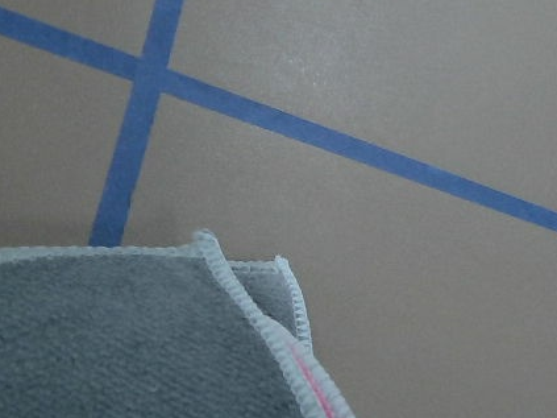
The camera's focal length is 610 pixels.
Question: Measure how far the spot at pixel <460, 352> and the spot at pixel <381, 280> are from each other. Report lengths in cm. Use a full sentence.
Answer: Measured point to point, the spot at pixel <460, 352> and the spot at pixel <381, 280> are 4.9 centimeters apart.

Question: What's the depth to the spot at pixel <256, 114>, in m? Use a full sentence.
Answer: From where the picture was taken, the spot at pixel <256, 114> is about 0.250 meters away.

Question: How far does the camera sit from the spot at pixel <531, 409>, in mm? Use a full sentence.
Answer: The camera sees the spot at pixel <531, 409> at a depth of 263 millimeters.

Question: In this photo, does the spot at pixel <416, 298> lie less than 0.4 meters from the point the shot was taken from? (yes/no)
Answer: yes

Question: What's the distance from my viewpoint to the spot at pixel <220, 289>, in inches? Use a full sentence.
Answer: The spot at pixel <220, 289> is at a depth of 7.8 inches.

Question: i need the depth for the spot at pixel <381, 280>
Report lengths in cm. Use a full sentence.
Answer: The distance from the camera to the spot at pixel <381, 280> is 25.1 centimeters.

